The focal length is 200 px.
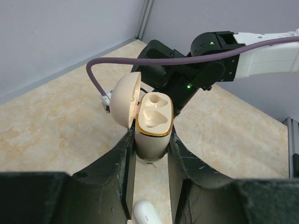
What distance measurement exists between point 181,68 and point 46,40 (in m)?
0.396

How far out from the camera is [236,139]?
62.4 cm

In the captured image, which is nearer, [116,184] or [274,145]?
[116,184]

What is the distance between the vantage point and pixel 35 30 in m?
0.478

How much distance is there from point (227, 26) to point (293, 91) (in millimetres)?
354

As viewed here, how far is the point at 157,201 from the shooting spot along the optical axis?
41.2cm

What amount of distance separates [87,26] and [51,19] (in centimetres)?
14.5

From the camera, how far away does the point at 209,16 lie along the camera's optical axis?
0.765 metres

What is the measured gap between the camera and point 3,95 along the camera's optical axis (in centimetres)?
49.2

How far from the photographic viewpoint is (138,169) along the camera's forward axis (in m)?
0.451

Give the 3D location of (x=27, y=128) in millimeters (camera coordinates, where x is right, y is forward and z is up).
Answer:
(-264, 437, -36)

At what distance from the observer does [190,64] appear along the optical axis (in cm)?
31.8

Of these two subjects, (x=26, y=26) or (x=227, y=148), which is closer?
(x=26, y=26)

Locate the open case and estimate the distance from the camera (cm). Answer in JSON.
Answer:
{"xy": [154, 122], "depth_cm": 12.5}

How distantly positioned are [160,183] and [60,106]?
0.308 m

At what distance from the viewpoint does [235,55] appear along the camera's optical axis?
11.52 inches

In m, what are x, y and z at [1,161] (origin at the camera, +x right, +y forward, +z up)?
(-0.277, 0.375, -0.093)

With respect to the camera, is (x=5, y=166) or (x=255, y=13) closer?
(x=5, y=166)
